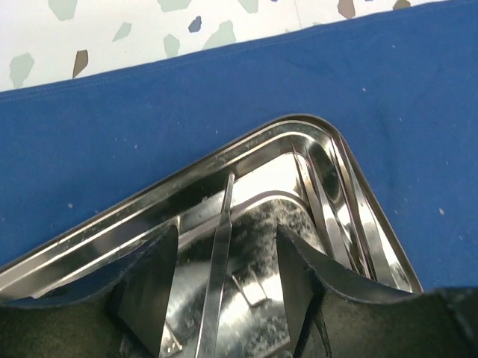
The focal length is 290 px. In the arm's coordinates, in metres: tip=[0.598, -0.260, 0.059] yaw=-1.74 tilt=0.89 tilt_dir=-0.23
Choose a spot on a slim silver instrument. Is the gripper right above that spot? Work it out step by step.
Slim silver instrument: at (222, 239)
Spot straight below the gripper: (226, 223)
Error right in the picture ≈ -0.003 m
Error up in the picture ≈ -0.009 m
Picture right, in the arm's axes = (cos(yaw), sin(yaw)) = (cos(-1.74), sin(-1.74)) = (-0.168, -0.986)
Picture up, in the arm's axes = (-sin(yaw), cos(yaw)) = (0.986, -0.168)
Move = error right × picture right + error up × picture up = -0.003 × (-0.168, -0.986) + (-0.009) × (0.986, -0.168) = (-0.008, 0.004) m
Goal = tip + move = (0.598, -0.260) + (-0.008, 0.004) = (0.590, -0.256) m
Distance to move = √((-0.008)² + 0.004²) = 0.009 m
Lined up (within 0.02 m)? 0.009 < 0.02, so yes
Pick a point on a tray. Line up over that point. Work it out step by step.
Tray: at (187, 179)
Spot straight below the gripper: (226, 223)
Error right in the picture ≈ -0.024 m
Error up in the picture ≈ 0.027 m
Picture right, in the arm's axes = (cos(yaw), sin(yaw)) = (cos(-1.74), sin(-1.74)) = (-0.168, -0.986)
Picture up, in the arm's axes = (-sin(yaw), cos(yaw)) = (0.986, -0.168)
Move = error right × picture right + error up × picture up = -0.024 × (-0.168, -0.986) + 0.027 × (0.986, -0.168) = (0.031, 0.019) m
Goal = tip + move = (0.598, -0.260) + (0.031, 0.019) = (0.629, -0.241) m
Distance to move = √(0.031² + 0.019²) = 0.036 m
Lined up to begin with (within 0.02 m)? 0.036 ≥ 0.02, so no
